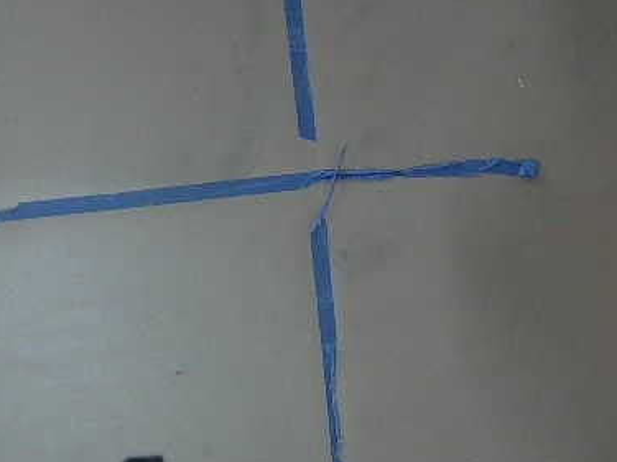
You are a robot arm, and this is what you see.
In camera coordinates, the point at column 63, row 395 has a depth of 0.474 metres.
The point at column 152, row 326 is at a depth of 0.468 metres.
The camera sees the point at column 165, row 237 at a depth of 0.459 metres.
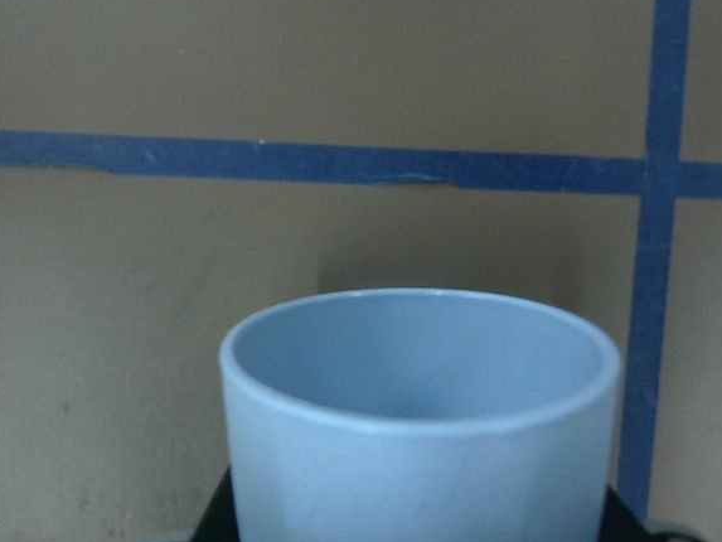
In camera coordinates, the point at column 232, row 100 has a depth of 0.149 metres.
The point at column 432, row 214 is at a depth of 0.155 metres.
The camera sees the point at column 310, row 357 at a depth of 0.153 metres.
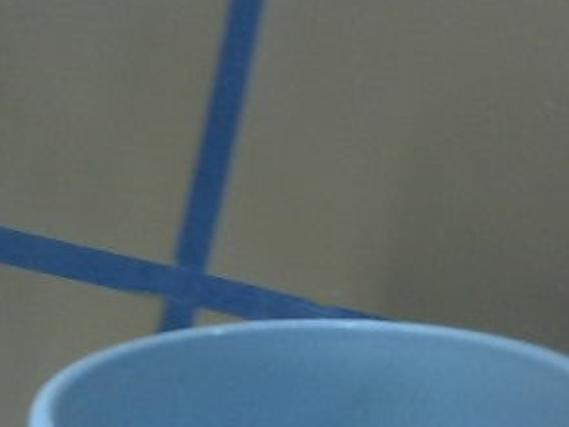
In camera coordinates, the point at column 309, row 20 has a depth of 0.270 metres.
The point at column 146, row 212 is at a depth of 0.257 metres.
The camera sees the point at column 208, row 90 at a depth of 0.264 metres.
